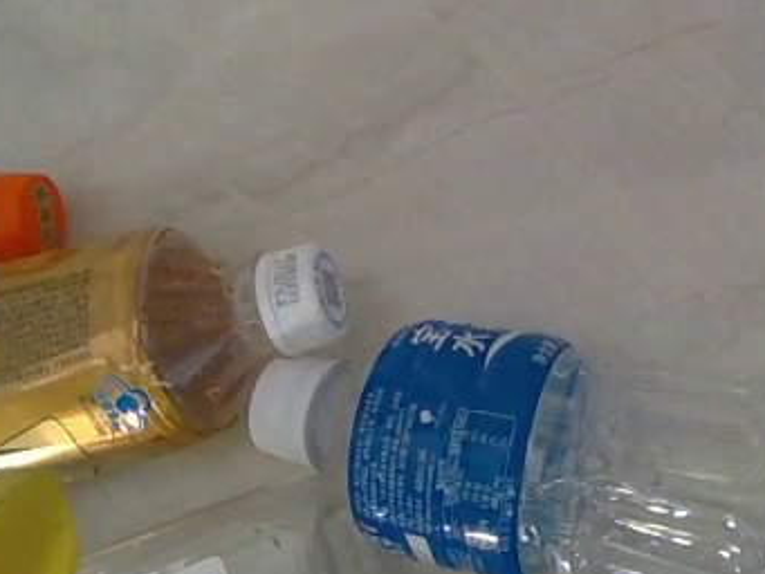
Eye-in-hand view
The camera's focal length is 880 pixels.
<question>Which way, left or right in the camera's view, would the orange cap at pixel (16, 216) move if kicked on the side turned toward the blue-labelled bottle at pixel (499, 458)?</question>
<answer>left</answer>
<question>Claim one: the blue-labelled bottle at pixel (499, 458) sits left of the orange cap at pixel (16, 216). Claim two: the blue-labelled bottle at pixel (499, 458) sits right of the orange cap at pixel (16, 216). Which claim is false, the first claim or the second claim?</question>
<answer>the first claim</answer>
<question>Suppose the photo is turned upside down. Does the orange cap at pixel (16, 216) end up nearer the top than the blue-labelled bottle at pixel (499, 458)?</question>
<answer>no</answer>
